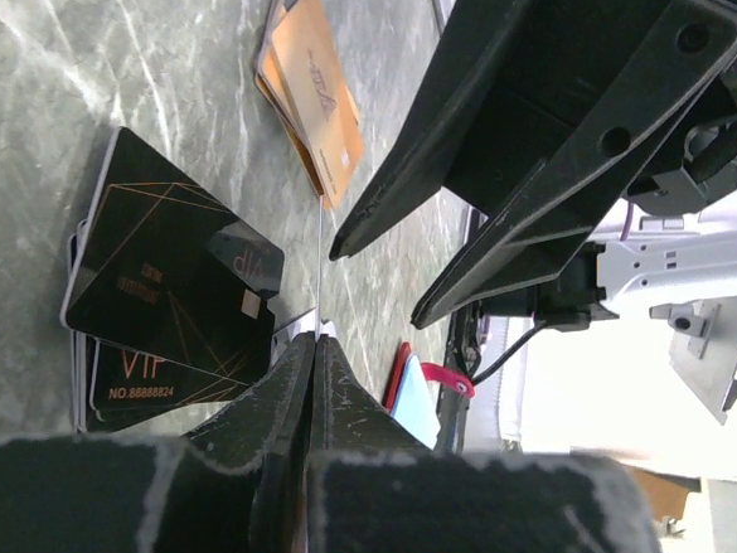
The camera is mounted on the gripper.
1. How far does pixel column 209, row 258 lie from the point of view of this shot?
It's 17.0 centimeters away.
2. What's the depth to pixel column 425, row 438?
40.9 centimeters or so.
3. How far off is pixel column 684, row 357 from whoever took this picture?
I'd estimate 103.3 centimeters.
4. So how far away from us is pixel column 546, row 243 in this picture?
It's roughly 21.3 centimeters from the lens.
